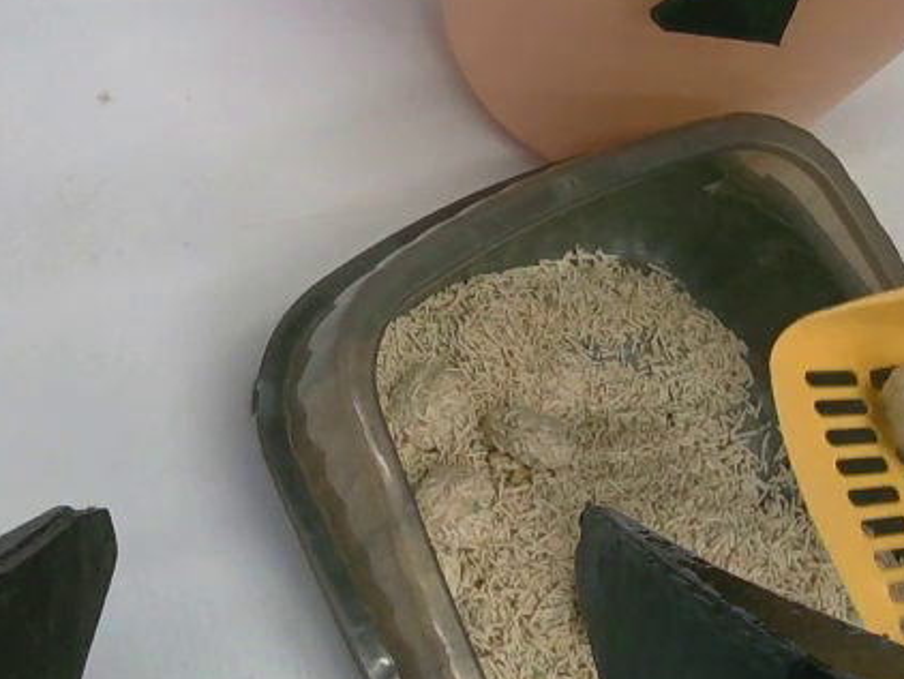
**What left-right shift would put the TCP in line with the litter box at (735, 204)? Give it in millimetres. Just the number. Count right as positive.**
+173

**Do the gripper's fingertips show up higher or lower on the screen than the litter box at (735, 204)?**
lower

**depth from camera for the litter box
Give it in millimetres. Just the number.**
366

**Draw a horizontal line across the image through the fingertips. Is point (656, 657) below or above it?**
below

